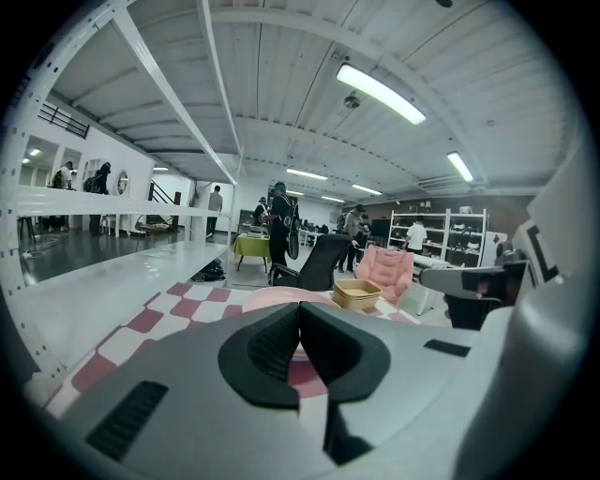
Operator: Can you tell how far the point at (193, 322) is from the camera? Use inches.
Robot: It's roughly 9.8 in from the lens.
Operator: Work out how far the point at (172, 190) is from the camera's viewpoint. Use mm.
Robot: It's 3509 mm away.
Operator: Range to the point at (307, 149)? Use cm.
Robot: About 313.7 cm from the camera.
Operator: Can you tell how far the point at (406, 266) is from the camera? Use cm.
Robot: Depth: 144.3 cm.
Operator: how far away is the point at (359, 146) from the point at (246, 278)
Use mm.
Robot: 3492 mm or so.
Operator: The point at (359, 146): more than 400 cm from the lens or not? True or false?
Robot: false
